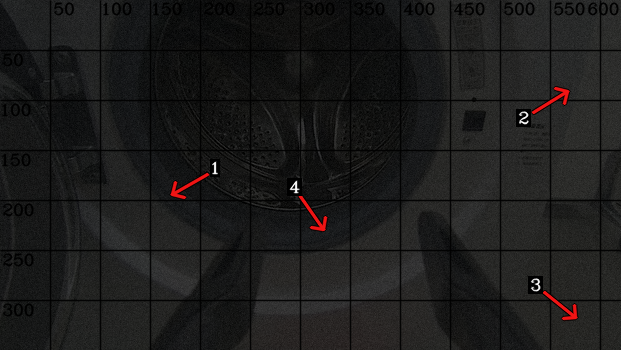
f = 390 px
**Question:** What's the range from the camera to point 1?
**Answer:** 0.439 m.

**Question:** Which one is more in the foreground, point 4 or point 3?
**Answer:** Point 4.

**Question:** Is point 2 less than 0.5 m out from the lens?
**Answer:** Yes.

